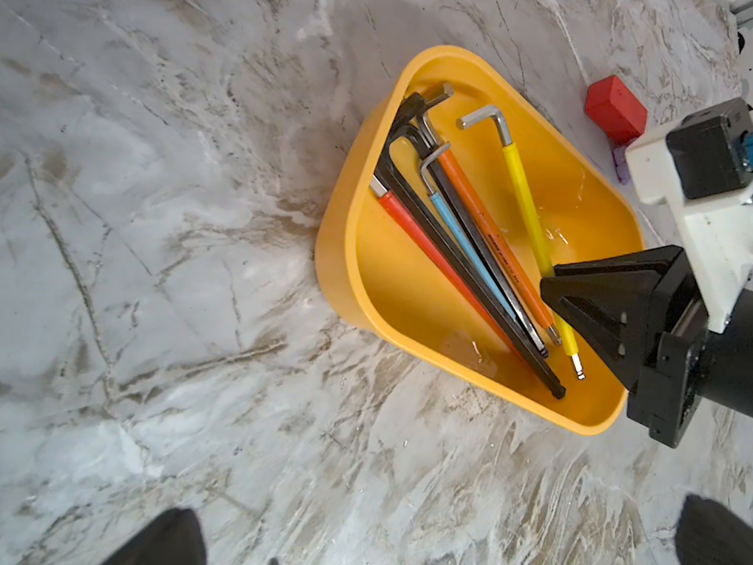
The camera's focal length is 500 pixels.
How much lateral travel brings the tool tip in line with the red block in m? Digits only. Count right as positive.
=> 0.15
Teleop check — nudging the hand 0.2 meters forward, would it still be short of the red block? (yes/no)
=> yes
